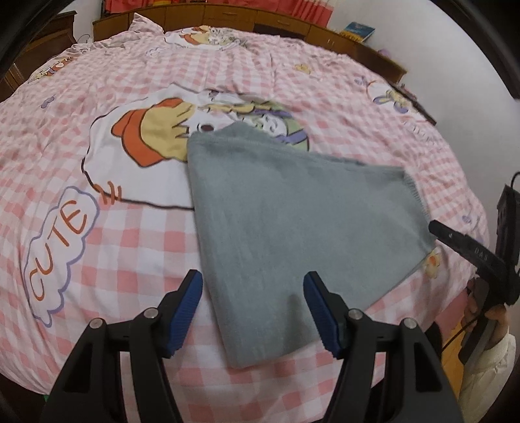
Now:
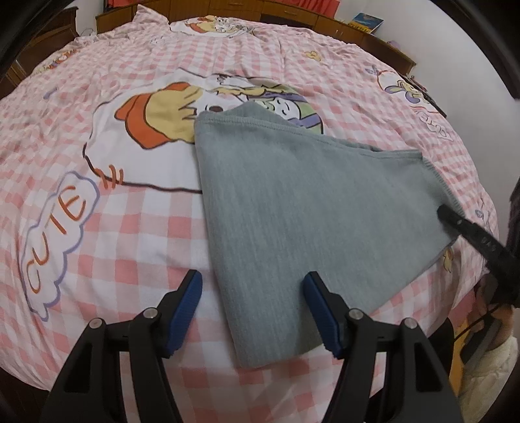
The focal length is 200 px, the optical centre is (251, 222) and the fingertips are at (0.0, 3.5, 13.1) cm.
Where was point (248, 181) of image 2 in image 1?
[236, 199]
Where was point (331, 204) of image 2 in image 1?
[312, 219]
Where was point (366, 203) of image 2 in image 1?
[347, 217]
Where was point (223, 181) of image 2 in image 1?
[214, 199]
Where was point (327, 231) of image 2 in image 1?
[309, 245]
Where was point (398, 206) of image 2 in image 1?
[380, 218]
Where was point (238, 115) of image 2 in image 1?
[227, 135]
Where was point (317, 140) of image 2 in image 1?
[302, 158]
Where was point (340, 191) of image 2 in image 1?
[324, 206]
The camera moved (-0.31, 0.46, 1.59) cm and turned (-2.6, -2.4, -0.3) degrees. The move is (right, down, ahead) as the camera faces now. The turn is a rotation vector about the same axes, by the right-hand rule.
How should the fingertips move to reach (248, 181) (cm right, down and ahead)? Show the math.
Same point in image 1: (236, 199)
Lens distortion: small
Without the rotation = (236, 199) rotated by (2.6, 2.4, 0.3) degrees = (244, 190)
Disparity in y = 190 - 181 = 9 px, too small to triangulate
Depth ≈ 14.1 cm
Right of the camera = (x - centre x) · depth / focal length = (248 - 251) · 14.1 / 200 = -0.2 cm
Down from the camera = (y - centre y) · depth / focal length = (181 - 222) · 14.1 / 200 = -2.9 cm
From the fingertips = (right, down, depth) - fingertips = (-0.2, -2.9, 14.1) - (0.0, 3.5, 13.1) = (-0.2, -6.4, 1.0) cm
If I closed now, would that point be between the fingertips? no
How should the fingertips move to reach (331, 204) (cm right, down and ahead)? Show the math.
Same point in image 1: (312, 219)
Lens distortion: too large to triangulate
Depth ≈ 15.3 cm
Right of the camera ≈ 6.5 cm
Down from the camera ≈ -1.5 cm
From the fingertips = (right, down, depth) - fingertips = (6.5, -1.5, 15.3) - (0.0, 3.5, 13.1) = (6.5, -5.0, 2.2) cm
If I closed now, would that point be between the fingertips? no
